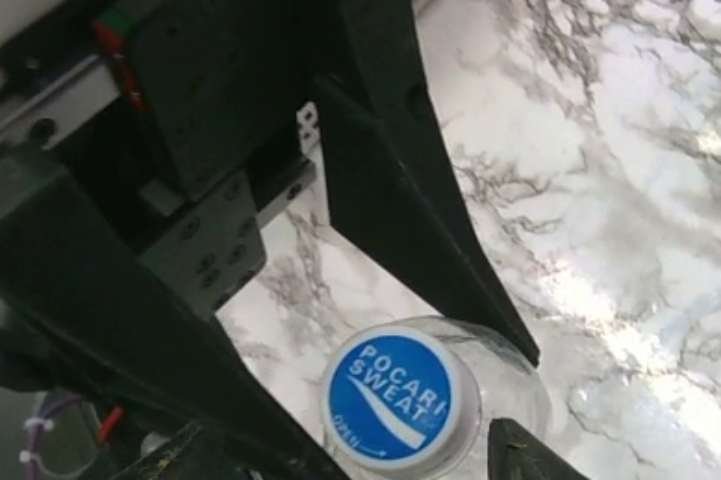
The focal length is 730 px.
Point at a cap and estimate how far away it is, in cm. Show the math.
Pixel: (401, 401)
Edges: (327, 374), (475, 433)
Size in pixels = √((475 - 327)² + (433 - 374)²) = 159 px
True size ≈ 3.2 cm
Depth = focal length · true size / size in pixels = 730 · 3.2 / 159 = 14.7 cm
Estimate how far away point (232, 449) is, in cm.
16.8
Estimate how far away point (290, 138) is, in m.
0.189
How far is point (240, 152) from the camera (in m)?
0.168
